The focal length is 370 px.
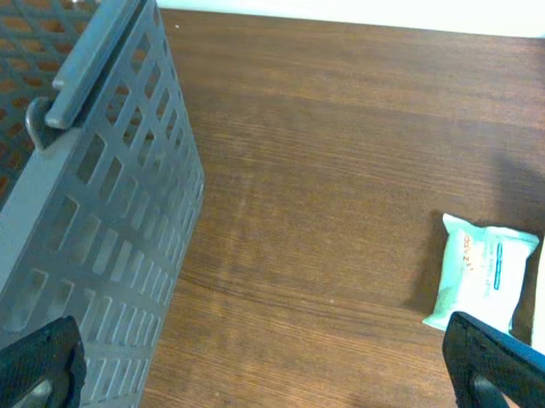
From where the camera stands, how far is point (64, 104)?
0.471ft

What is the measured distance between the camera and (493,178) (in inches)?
16.31

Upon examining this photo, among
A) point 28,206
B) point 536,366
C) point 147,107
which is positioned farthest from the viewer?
point 147,107

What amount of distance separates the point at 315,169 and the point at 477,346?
37.0 centimetres

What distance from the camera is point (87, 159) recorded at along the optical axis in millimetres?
196

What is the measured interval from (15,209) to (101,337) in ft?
0.420

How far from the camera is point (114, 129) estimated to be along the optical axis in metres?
0.202

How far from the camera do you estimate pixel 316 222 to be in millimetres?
415

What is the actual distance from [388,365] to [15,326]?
0.309 meters

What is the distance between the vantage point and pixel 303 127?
1.551 ft

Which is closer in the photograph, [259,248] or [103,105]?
[103,105]

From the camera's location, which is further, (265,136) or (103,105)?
(265,136)

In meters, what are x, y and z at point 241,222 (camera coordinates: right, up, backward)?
(-0.036, -0.022, -0.424)

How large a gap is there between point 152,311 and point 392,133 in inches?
13.30

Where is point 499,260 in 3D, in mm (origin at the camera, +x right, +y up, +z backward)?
(208, -52, -339)

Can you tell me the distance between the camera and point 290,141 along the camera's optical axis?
0.466 meters

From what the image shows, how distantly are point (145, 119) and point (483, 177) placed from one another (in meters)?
0.366

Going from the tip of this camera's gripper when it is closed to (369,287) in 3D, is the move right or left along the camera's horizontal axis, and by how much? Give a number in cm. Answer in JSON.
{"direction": "right", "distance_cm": 10.2}

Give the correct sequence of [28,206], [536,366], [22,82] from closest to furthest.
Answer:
[536,366], [28,206], [22,82]

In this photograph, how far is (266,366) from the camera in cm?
35.6

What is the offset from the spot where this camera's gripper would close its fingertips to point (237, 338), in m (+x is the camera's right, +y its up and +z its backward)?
(-0.033, -0.102, -0.275)

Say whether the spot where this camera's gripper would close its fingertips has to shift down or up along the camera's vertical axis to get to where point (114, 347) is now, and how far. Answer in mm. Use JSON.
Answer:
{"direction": "down", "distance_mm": 68}

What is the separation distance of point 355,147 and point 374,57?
152 millimetres

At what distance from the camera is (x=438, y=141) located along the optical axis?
442mm

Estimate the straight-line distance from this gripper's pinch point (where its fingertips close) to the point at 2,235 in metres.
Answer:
0.108

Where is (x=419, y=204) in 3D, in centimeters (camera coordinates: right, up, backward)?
(16.3, -0.1, -41.1)

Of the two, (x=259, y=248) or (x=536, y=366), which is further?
(x=259, y=248)
